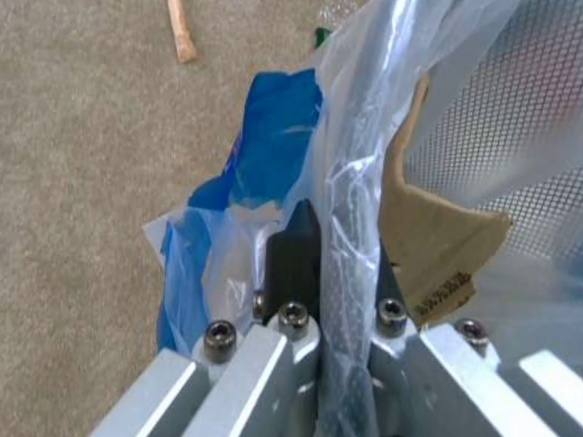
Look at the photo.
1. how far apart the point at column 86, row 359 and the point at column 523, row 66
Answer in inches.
15.4 in
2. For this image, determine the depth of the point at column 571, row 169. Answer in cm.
21.4 cm
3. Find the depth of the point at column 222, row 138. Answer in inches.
18.5 in
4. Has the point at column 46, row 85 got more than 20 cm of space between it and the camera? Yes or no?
Yes
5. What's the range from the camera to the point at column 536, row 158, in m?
0.220 m
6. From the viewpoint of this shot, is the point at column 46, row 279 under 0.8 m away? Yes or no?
Yes
